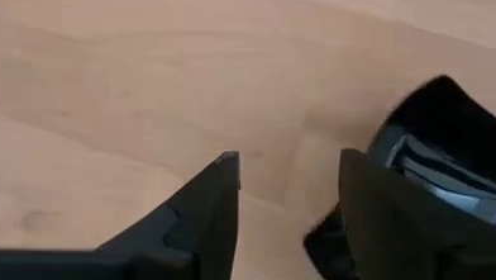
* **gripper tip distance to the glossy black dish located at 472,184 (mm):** 105
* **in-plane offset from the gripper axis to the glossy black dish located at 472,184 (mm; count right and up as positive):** 84, -38
